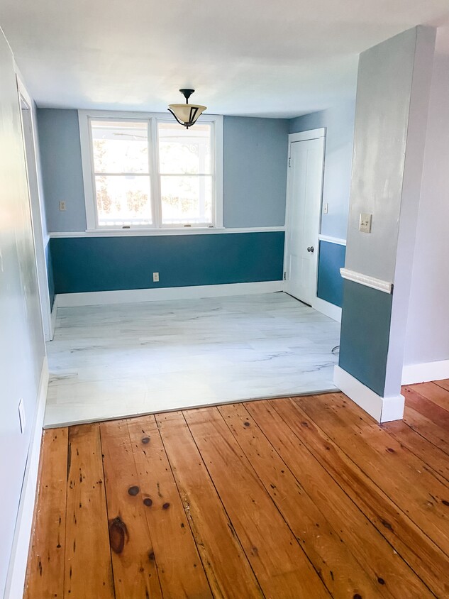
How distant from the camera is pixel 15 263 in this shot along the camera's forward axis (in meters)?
2.17

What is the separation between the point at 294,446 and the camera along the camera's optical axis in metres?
2.56

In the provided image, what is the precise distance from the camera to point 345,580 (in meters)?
1.70

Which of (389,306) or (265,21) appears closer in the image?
(265,21)

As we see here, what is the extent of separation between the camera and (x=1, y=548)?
1423mm

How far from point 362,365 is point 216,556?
1.59 metres

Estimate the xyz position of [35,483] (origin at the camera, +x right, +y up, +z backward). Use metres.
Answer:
(-0.93, -0.91, -2.20)

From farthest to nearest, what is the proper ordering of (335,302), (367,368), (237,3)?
(335,302), (367,368), (237,3)

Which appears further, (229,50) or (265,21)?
(229,50)

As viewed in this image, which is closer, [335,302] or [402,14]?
[402,14]

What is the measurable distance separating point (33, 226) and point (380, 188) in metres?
2.88

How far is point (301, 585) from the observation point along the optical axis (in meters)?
1.68

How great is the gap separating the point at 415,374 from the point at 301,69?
2.32 meters

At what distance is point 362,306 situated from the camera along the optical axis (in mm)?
2883

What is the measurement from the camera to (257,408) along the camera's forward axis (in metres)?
2.98

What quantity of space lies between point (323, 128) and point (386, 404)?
127 inches

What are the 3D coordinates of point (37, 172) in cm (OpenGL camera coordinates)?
(-174, 118, -417)

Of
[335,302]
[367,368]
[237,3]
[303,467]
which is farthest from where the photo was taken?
[335,302]

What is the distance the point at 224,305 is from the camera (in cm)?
544

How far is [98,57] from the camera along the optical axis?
2770mm

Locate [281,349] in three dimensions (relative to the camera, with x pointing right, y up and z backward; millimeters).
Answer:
(511, -450, -4016)

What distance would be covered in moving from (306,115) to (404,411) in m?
3.65

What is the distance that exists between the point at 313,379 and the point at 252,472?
48.2 inches
